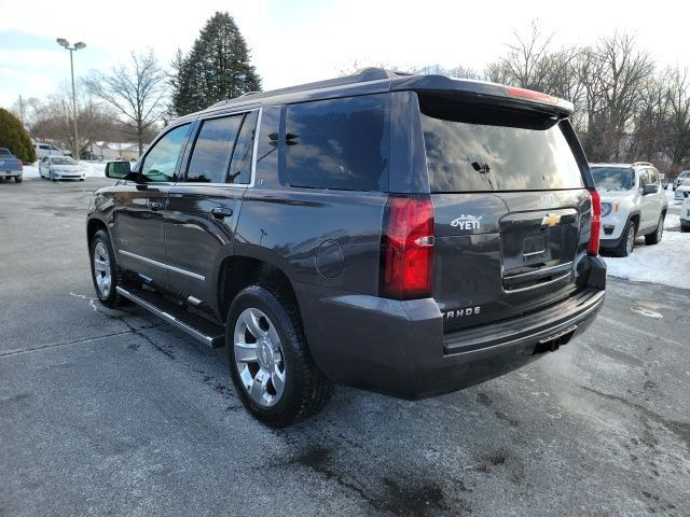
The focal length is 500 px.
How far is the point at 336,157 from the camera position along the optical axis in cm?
262

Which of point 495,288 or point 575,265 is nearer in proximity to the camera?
point 495,288

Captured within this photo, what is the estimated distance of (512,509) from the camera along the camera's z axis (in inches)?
92.4

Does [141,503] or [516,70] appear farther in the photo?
[516,70]

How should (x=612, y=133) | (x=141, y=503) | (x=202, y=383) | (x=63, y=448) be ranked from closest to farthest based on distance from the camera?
(x=141, y=503) → (x=63, y=448) → (x=202, y=383) → (x=612, y=133)

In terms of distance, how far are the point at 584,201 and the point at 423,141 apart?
1.48m

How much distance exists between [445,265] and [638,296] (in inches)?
214

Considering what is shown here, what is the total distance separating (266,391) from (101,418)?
1047 mm

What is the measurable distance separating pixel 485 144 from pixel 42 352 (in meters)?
3.80

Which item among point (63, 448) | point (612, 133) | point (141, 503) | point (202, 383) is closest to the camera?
point (141, 503)

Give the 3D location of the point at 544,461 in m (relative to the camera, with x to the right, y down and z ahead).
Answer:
(1.10, 1.12, 2.75)

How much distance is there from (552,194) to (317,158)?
4.56 feet

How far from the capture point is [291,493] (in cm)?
242

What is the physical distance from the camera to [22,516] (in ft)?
7.32

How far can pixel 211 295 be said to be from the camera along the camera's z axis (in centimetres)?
346

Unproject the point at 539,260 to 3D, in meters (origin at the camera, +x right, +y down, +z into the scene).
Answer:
(1.10, 0.01, 2.82)

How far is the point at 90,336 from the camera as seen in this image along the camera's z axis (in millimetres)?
4492

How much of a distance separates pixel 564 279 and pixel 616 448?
39.9 inches

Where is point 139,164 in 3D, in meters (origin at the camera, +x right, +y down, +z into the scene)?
(-1.95, -0.89, 4.73)

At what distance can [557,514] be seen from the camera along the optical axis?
7.64 ft

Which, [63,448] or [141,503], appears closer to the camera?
[141,503]

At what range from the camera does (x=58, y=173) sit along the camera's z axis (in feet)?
95.8

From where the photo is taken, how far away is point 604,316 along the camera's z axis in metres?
5.54
